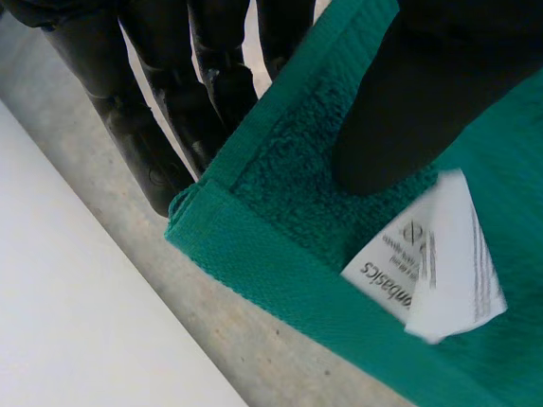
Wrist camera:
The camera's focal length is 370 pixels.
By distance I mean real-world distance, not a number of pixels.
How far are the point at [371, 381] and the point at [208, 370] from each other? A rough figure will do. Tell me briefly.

Close to 25 centimeters.

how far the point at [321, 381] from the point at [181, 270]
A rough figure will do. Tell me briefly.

Roughly 30 centimeters in a straight line.

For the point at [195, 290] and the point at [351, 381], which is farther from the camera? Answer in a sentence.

I think the point at [195, 290].

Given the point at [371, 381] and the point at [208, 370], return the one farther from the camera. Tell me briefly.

The point at [208, 370], by depth.

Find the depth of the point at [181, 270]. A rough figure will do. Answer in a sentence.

That's 65 centimeters.

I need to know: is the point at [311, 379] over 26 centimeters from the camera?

Yep.

